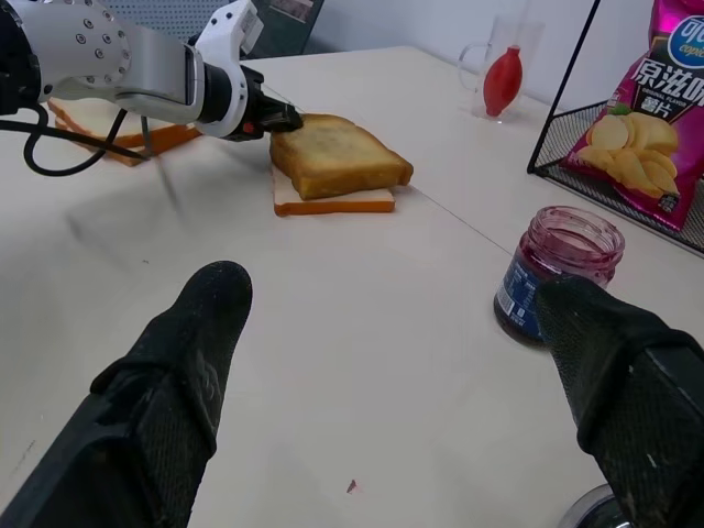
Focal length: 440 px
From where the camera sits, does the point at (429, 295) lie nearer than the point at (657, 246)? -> yes
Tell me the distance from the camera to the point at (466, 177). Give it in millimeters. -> about 475 millimeters
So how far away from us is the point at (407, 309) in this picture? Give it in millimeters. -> about 305 millimeters
